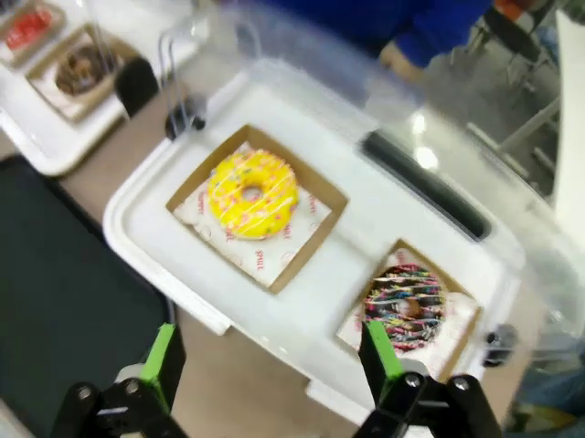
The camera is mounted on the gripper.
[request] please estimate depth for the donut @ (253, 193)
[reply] Looks like 34.2 centimeters.
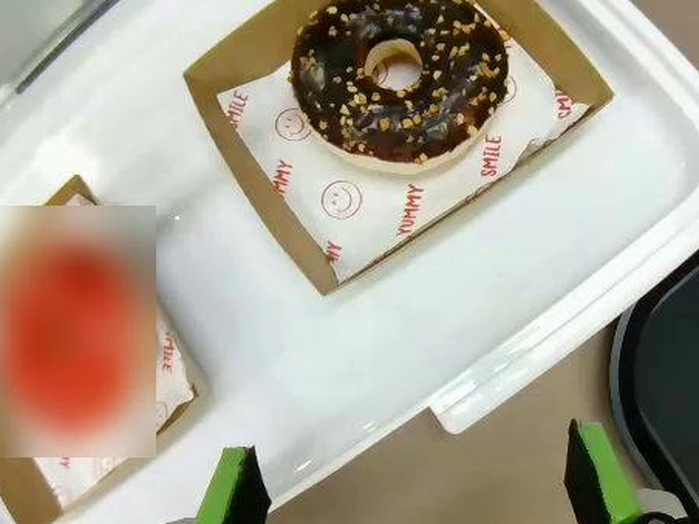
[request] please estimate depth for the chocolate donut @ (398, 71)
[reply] Looks like 24.7 centimeters.
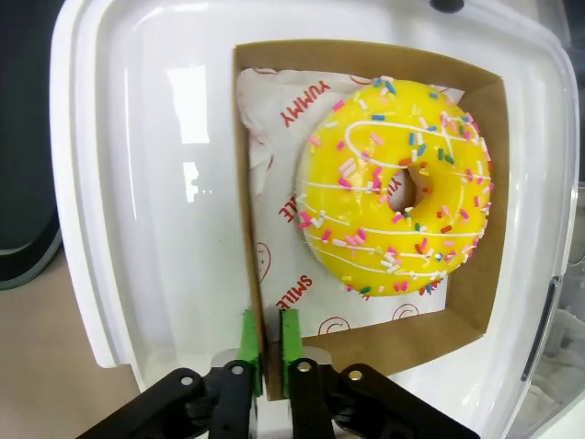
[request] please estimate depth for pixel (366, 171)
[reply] Looks like 12.3 centimeters.
